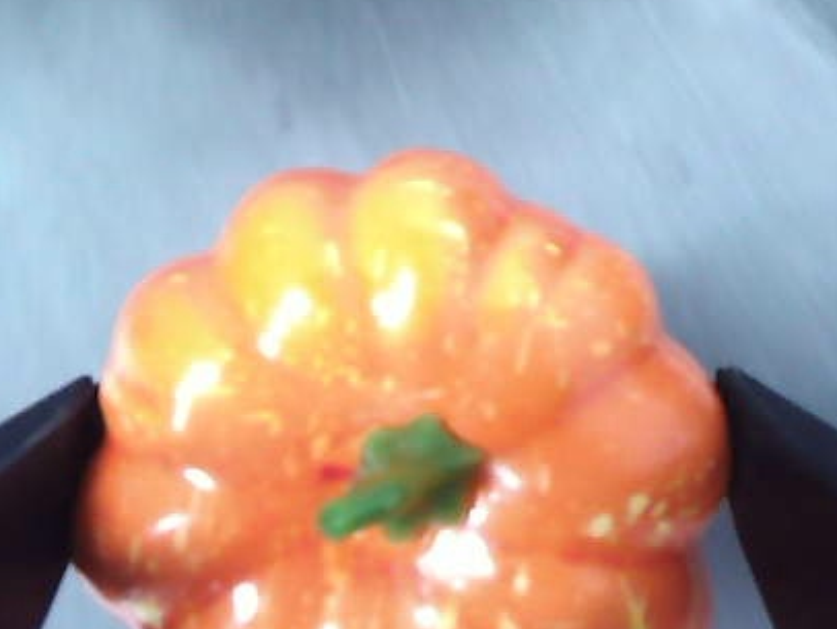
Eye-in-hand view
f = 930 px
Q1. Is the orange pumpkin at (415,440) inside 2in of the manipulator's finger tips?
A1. yes

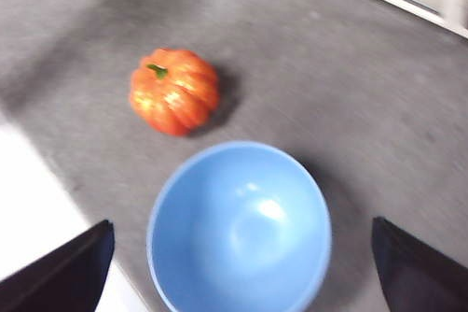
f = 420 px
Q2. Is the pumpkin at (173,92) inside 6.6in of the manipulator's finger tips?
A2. no

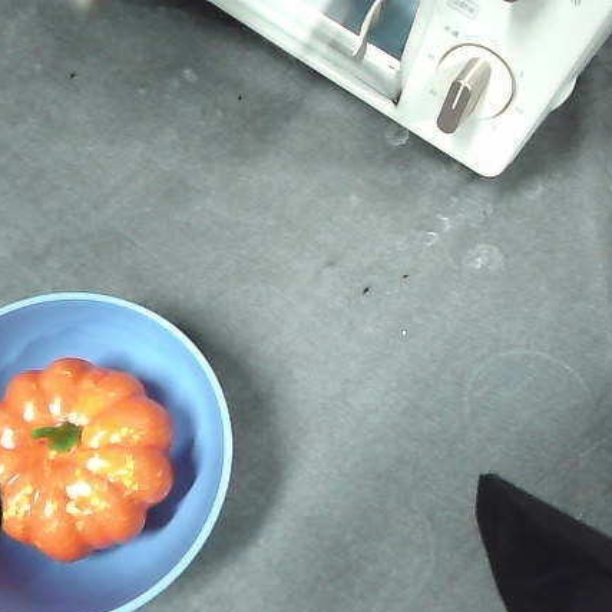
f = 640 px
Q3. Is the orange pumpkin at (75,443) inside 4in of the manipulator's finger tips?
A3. no

